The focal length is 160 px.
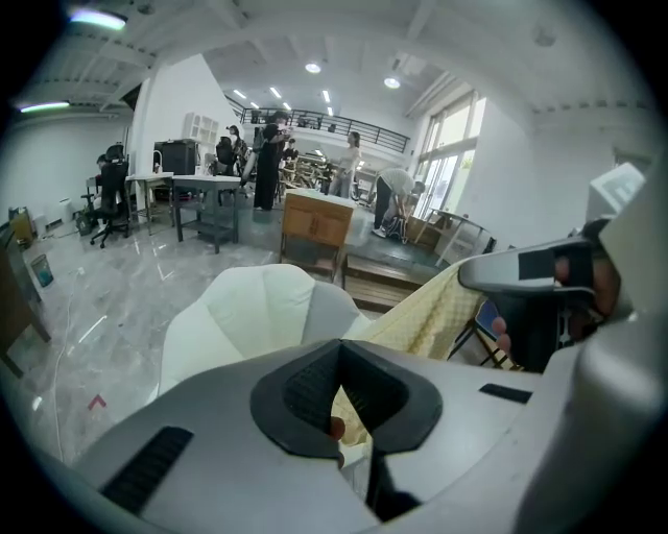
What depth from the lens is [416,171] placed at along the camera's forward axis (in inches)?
186.95

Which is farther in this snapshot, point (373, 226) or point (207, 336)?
point (373, 226)

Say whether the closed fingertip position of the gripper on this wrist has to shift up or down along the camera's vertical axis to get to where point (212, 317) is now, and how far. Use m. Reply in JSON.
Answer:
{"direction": "down", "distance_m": 0.121}

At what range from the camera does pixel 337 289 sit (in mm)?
752

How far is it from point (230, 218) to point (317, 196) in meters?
1.16

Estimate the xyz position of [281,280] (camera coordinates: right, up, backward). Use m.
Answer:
(-0.229, -0.065, -0.627)

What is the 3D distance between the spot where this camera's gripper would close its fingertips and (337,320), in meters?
0.62

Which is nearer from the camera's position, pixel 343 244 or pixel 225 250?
pixel 343 244

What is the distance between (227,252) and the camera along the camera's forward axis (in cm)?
148.5

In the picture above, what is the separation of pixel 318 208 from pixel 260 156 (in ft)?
4.79

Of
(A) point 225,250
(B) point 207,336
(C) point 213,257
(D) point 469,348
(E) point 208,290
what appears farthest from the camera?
(A) point 225,250

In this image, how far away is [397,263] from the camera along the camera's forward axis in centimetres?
179.5

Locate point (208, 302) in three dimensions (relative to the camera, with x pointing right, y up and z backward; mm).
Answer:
(-424, -128, -427)

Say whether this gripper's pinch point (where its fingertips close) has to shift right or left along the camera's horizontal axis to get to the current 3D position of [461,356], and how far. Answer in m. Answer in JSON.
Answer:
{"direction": "right", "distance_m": 1.023}

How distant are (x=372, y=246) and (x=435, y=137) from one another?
16.585 ft

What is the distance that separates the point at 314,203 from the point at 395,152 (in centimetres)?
530.5

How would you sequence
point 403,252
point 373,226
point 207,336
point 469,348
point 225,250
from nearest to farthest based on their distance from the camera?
1. point 207,336
2. point 469,348
3. point 225,250
4. point 403,252
5. point 373,226

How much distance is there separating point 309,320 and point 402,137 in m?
6.43

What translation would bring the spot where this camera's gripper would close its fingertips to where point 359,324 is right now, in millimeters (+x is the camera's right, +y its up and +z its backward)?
(99, -232, -600)

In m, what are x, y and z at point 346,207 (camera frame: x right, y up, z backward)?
(0.071, 0.453, -1.193)

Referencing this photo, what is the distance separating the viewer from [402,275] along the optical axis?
1603 mm

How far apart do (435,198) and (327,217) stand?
152.00 inches

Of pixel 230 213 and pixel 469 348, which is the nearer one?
pixel 469 348

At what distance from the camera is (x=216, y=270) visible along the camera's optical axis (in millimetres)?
1211

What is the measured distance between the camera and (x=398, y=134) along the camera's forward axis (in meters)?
4.33

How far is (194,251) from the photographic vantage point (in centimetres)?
132.2

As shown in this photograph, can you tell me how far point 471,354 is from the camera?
1.01 metres
